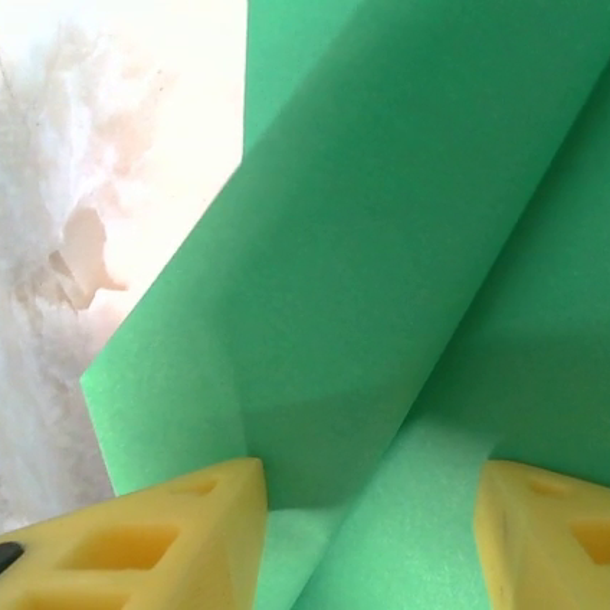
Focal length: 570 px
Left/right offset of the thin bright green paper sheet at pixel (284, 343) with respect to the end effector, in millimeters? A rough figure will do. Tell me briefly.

Should be 14 millimetres to the left.

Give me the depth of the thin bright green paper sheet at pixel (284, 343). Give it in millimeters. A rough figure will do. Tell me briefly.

It's about 85 millimetres away.

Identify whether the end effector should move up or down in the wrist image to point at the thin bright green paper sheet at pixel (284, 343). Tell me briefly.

Shift up.

